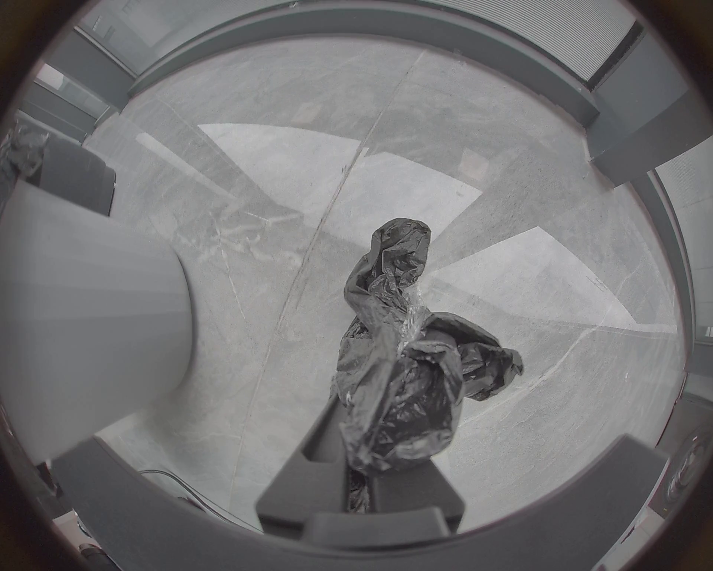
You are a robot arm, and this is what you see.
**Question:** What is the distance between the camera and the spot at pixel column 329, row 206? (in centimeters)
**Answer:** 17.8 centimeters.

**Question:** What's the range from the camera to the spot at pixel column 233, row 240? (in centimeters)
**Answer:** 18.9 centimeters.

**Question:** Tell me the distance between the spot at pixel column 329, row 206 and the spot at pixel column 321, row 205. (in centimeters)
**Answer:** 0.8 centimeters.

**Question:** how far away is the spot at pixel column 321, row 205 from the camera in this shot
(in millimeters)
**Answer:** 179 millimeters.

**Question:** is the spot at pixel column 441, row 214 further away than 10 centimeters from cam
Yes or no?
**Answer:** Yes.

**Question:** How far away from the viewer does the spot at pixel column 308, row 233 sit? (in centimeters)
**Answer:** 17.9 centimeters.

